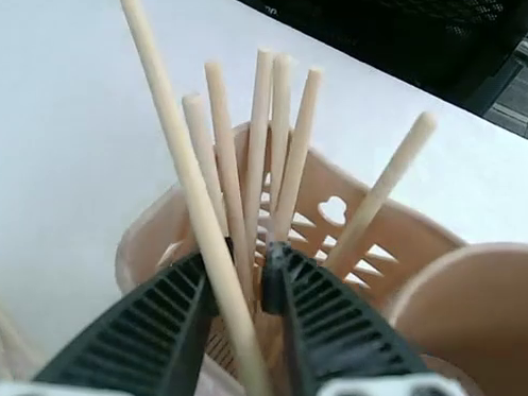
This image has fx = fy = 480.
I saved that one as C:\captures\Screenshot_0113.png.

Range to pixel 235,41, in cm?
40.4 centimeters

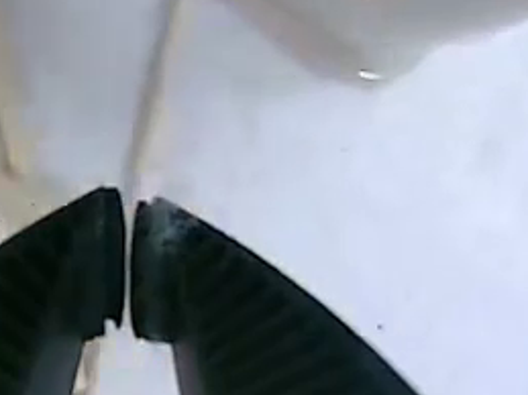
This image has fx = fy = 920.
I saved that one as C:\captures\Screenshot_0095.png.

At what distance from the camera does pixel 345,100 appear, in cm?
23.0 centimeters

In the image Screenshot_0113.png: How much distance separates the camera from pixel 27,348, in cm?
27.6 centimeters

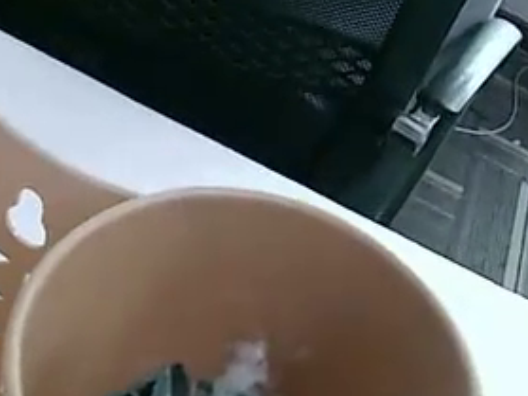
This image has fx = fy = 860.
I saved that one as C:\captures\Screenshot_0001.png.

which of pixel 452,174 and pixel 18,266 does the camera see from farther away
Pixel 452,174

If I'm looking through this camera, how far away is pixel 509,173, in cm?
170.6 centimeters

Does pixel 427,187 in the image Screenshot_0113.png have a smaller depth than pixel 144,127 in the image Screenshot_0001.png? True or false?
True

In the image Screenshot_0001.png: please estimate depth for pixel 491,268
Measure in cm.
151.6 centimeters

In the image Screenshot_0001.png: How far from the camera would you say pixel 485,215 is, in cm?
160.3 centimeters

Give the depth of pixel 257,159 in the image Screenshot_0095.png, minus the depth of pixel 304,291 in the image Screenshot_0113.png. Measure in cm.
11.7 centimeters

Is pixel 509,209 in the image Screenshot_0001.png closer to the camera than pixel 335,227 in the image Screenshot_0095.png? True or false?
False

